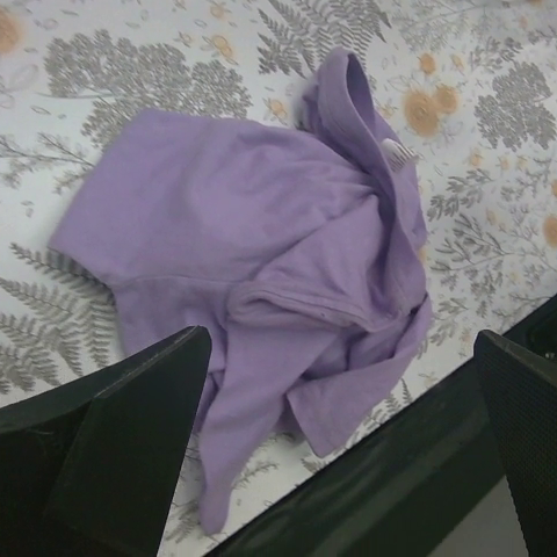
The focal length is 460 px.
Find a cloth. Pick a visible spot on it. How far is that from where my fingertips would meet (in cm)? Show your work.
Where the fingertips would meet: pixel (338, 337), depth ≈ 14.9 cm
Cloth: pixel (275, 238), depth ≈ 27.0 cm
Ahead = object depth - fingertip depth = 27.0 - 14.9 = 12.1 cm
Right of the fingertips ≈ -3.8 cm
Down from the fingertips ≈ -4.4 cm
Total distance = sqrt(ahead^2 + right^2 + down^2) = sqrt(12.1^2 + (-3.8)^2 + (-4.4)^2) = 13.4 cm
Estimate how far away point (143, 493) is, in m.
0.102
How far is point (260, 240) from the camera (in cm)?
26.8
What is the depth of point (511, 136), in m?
0.507
